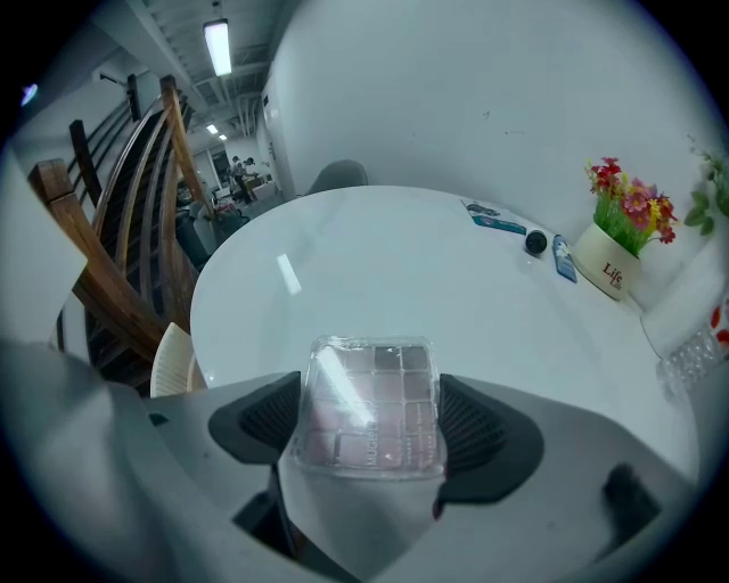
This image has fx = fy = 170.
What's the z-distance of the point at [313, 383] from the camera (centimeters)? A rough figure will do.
About 12 centimeters.
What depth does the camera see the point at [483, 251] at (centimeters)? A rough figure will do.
About 22 centimeters.
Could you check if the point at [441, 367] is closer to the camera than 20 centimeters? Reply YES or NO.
YES.
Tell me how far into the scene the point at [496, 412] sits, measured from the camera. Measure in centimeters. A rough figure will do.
About 4 centimeters.
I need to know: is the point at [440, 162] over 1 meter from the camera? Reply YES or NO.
NO.
